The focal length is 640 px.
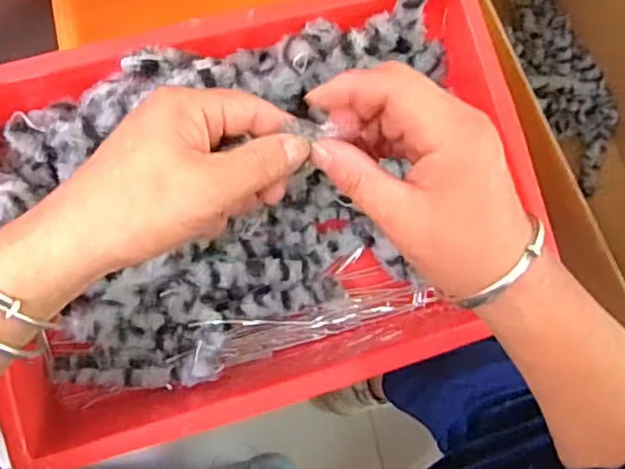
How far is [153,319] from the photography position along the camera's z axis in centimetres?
44.3

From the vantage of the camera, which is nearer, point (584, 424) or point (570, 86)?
point (584, 424)

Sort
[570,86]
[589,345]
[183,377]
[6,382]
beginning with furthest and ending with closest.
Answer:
[570,86]
[183,377]
[6,382]
[589,345]

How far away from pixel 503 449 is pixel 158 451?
1.547ft

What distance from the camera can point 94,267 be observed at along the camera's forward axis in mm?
272

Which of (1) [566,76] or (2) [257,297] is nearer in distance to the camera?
(2) [257,297]

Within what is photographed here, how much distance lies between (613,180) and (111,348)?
0.80 metres

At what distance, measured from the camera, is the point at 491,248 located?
0.31 meters

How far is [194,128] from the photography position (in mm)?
290

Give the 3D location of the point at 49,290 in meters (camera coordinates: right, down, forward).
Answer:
(-0.114, 0.024, 0.269)

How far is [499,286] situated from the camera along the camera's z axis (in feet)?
1.04

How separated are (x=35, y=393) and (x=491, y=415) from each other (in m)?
0.33

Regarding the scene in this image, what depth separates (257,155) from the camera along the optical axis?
0.29m

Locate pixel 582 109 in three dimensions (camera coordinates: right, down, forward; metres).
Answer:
(0.357, -0.168, 0.889)

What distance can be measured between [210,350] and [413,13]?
0.26 m

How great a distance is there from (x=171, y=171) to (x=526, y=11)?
0.73 metres

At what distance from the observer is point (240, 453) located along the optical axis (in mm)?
811

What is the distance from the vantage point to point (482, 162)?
295mm

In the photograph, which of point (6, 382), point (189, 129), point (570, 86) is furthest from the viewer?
point (570, 86)

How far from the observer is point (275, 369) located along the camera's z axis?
0.47m

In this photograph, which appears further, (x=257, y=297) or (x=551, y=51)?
(x=551, y=51)

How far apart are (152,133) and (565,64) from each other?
75.2 centimetres

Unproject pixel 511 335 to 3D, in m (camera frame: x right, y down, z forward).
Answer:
(0.096, 0.049, 0.327)
